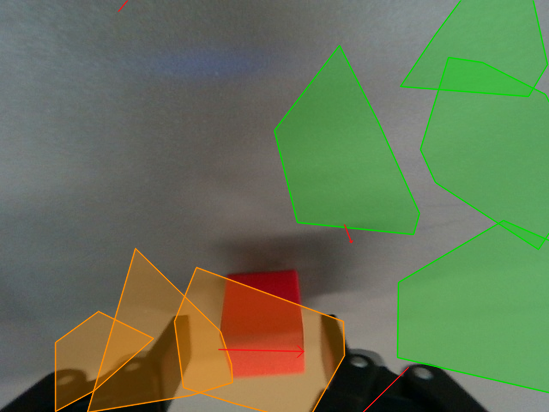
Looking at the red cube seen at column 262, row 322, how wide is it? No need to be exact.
4 cm
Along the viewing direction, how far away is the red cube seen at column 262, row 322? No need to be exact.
It's about 15 cm away.
